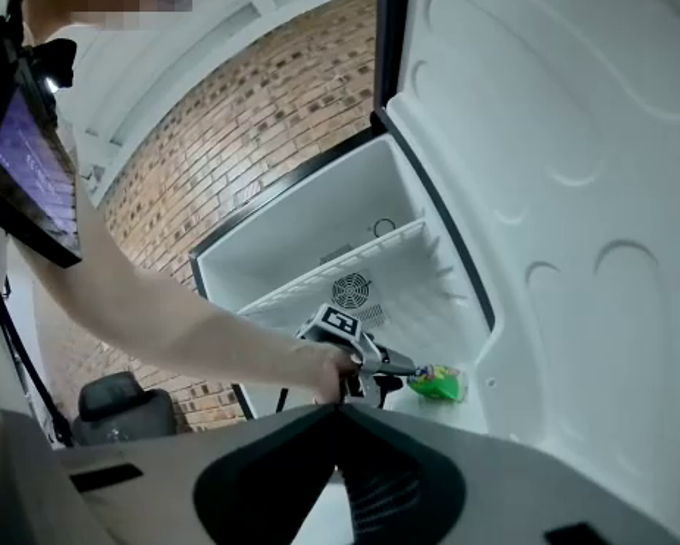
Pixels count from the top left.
From where this photo was taken, how far away is the surface at (341,106)? Use a full sentence. -> From where the picture was taken, the surface at (341,106) is about 67.1 cm away.
From where this photo was taken, how far away is the surface at (350,191)? Use a full sentence. -> From where the picture was taken, the surface at (350,191) is about 35.7 cm away.
From where this photo was taken, how far away is the surface at (204,210)? Use a full sentence. -> From where the picture was taken, the surface at (204,210) is about 79.6 cm away.
